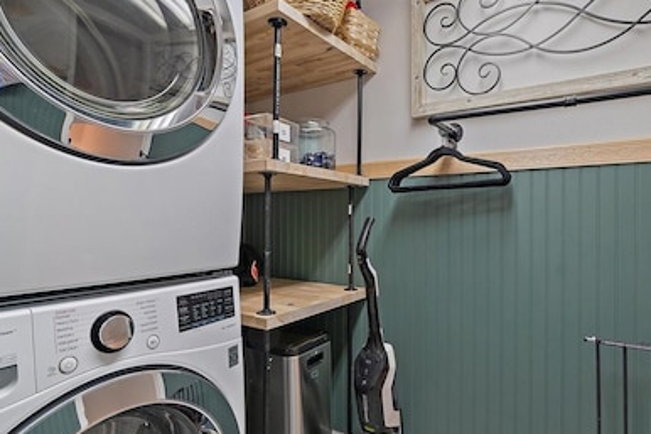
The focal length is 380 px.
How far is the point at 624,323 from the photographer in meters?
1.07

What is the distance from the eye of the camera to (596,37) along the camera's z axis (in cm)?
116

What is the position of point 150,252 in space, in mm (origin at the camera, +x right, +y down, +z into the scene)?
(-313, 65, 724)

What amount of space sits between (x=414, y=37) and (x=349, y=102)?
1.23ft

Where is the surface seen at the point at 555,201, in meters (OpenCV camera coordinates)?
(0.77, -0.05, 1.19)

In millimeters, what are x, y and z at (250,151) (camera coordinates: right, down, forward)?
(-221, -203, 1201)

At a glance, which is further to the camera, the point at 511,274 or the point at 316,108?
the point at 316,108

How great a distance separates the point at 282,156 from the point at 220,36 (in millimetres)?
451

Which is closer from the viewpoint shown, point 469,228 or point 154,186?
point 154,186

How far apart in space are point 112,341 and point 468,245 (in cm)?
113

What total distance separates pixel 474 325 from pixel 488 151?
2.10 feet

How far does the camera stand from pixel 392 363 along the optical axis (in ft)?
4.23

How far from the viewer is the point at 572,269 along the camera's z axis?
1.16 meters

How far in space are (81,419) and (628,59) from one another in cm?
162

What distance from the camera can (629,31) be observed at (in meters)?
1.10

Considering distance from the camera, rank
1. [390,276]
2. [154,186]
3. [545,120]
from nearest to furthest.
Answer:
[154,186], [545,120], [390,276]

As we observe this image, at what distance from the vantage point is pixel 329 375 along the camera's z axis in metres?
1.51

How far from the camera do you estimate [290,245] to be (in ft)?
6.16

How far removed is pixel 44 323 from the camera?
0.60m

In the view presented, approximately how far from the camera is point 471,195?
53.4 inches

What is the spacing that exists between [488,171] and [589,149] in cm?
32

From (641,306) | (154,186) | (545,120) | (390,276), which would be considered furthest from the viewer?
(390,276)
